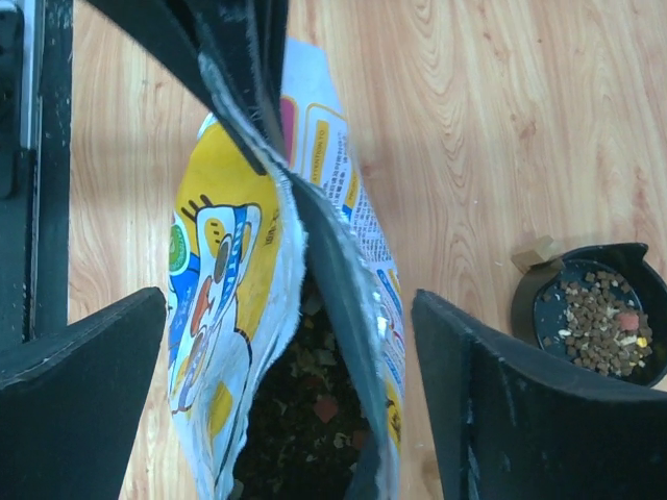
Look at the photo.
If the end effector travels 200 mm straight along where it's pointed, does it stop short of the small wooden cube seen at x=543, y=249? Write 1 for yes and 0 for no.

0

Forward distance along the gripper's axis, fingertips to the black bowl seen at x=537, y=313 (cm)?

11.5 cm in the pointing direction.

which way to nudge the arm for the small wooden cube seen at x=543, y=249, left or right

The answer is right.

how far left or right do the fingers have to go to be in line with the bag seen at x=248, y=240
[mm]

It's 18 mm to the left.

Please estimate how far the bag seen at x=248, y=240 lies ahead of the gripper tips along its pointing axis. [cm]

4.9 cm.

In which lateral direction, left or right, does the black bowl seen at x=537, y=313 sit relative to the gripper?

From what I can see, right.

